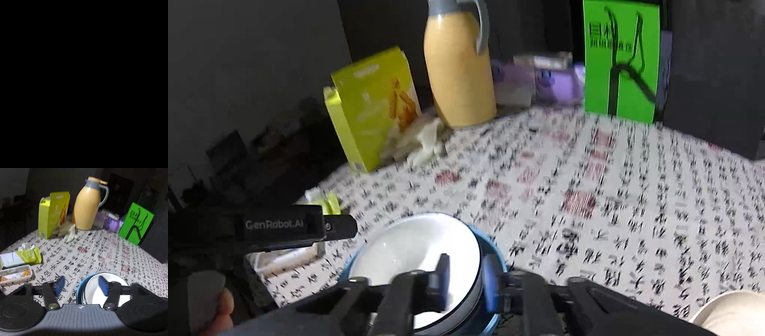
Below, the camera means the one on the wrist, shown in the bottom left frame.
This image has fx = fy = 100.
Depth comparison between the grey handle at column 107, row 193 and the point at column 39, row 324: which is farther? Probably the grey handle at column 107, row 193.
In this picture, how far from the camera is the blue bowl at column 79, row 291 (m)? That's 0.196 m.
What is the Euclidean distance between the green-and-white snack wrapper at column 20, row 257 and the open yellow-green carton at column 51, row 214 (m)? They're about 0.207 m apart.
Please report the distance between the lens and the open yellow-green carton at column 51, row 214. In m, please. The depth is 0.358 m.
